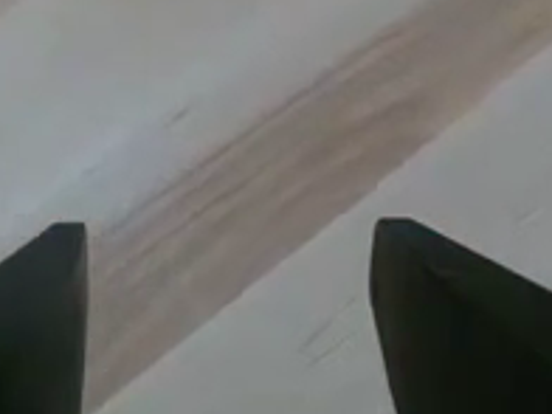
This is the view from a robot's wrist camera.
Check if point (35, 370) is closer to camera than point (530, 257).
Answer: yes
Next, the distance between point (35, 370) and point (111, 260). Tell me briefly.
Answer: That's roughly 5.1 inches.
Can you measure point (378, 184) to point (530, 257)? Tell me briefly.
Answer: Best guess: 1.5 inches.
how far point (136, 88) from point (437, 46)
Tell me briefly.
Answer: Roughly 3.0 inches in a straight line.
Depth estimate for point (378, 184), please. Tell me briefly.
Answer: It's about 8.7 inches away.
